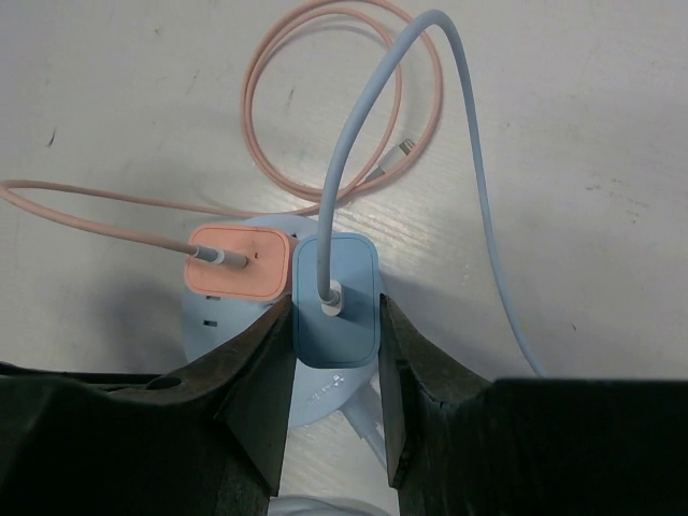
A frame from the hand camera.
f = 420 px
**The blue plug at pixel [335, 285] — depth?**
Around 0.129 metres

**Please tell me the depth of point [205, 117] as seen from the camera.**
Around 0.246 metres

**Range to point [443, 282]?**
Around 0.207 metres

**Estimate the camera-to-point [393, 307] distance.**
Around 0.132 metres

